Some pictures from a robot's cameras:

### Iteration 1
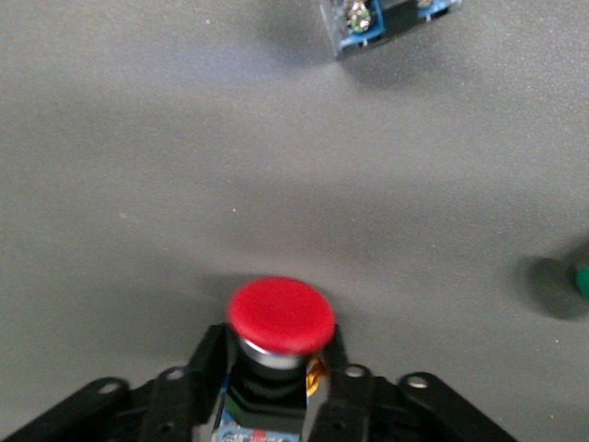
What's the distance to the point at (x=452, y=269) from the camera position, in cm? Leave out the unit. 14.3
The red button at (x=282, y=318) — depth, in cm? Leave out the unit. 13.2
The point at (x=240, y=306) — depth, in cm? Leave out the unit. 13.3

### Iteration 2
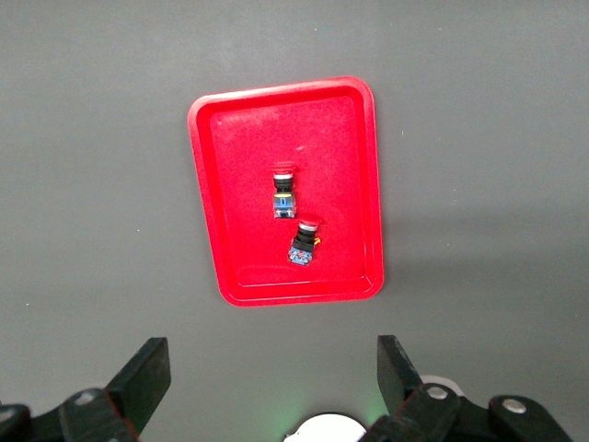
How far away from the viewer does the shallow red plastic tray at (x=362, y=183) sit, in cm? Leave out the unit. 53.6
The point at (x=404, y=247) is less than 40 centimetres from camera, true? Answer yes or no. no
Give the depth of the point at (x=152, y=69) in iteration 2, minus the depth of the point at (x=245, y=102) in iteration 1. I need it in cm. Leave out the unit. 40.0
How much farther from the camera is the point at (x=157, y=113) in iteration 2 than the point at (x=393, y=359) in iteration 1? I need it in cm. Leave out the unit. 38.1
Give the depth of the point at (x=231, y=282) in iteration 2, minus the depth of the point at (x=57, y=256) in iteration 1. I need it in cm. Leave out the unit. 44.7
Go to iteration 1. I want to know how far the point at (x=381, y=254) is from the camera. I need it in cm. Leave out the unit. 14.2
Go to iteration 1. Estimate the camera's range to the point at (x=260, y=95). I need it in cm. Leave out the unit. 12.4
